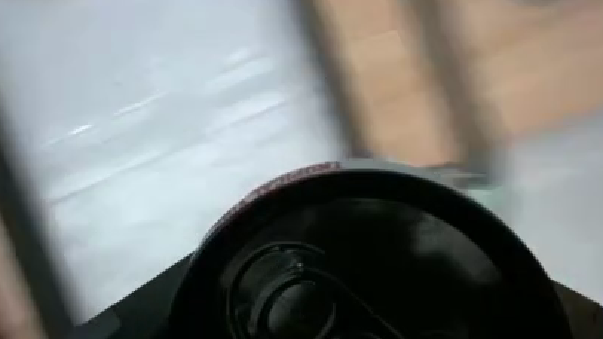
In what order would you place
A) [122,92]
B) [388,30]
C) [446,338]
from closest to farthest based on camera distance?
[446,338] < [388,30] < [122,92]

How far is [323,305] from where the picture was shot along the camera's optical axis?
6.7 cm

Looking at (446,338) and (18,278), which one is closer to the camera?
(446,338)

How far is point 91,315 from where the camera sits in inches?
12.32

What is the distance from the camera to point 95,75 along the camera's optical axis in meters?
0.32

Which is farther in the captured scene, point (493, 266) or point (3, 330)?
point (3, 330)

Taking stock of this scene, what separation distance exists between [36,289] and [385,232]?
0.30m

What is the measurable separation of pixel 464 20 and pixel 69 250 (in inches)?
11.56

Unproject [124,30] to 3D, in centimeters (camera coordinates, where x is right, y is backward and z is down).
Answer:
(-12.1, -32.4, -9.4)

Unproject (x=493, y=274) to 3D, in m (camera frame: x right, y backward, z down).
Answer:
(0.027, -0.069, 0.015)

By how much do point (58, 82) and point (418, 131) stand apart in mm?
238

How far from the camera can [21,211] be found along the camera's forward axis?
301 millimetres

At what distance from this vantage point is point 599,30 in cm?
30.6

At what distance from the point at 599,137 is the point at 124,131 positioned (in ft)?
1.09

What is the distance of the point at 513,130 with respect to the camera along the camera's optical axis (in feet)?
0.98

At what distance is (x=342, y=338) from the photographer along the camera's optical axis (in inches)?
2.62

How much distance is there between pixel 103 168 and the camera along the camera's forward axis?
0.32 meters

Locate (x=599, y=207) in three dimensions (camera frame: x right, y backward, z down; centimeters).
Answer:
(21.1, -34.7, 2.7)

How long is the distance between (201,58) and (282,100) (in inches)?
2.46

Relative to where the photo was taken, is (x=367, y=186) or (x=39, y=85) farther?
(x=39, y=85)

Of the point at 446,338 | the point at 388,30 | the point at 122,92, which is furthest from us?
the point at 122,92

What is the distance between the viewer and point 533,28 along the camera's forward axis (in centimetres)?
30.2
